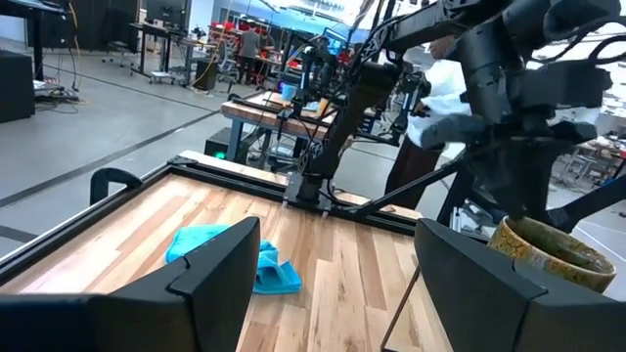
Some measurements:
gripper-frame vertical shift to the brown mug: 10.6cm down
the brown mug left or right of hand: right
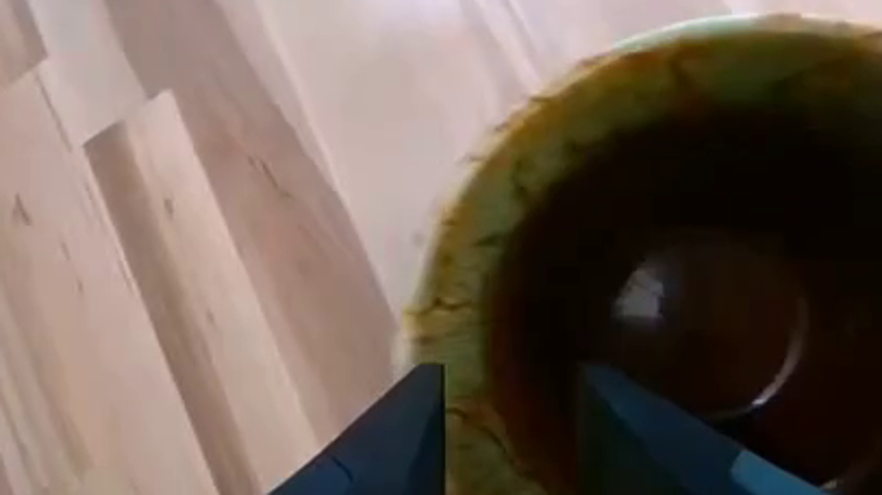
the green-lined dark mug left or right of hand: right
